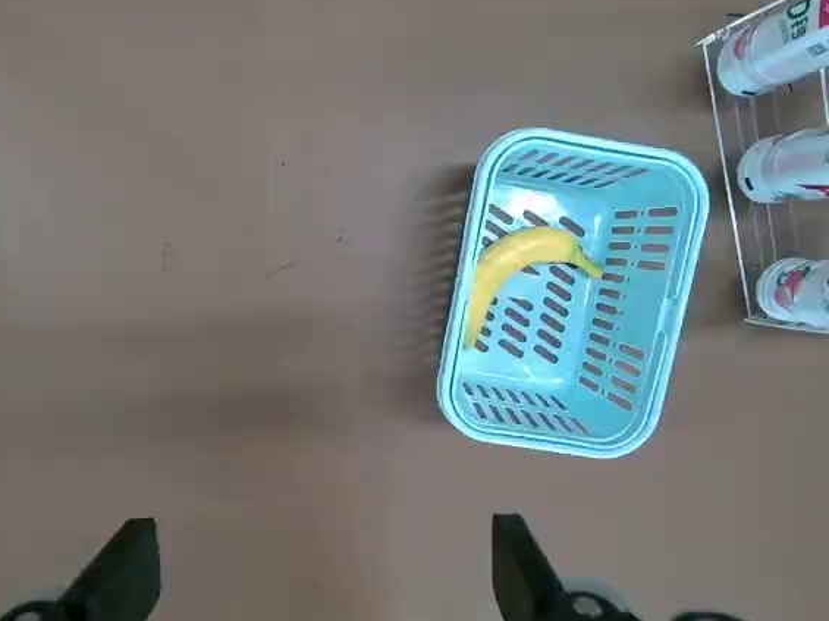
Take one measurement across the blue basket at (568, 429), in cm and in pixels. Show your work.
Real span: about 27.8 cm
Opposite edges: (539, 450), (594, 136)
Apparent span = sqrt((594 - 539)^2 + (450 - 136)^2) = 319 px
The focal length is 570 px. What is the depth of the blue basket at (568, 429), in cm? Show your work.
Depth = focal length * real span / apparent span = 570 * 27.8 / 319 = 49.7 cm
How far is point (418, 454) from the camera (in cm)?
66.3
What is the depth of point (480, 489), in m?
0.670
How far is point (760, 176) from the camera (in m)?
0.564
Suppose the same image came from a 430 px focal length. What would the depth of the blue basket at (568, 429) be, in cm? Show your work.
Depth = focal length * real span / apparent span = 430 * 27.8 / 319 = 37.5 cm
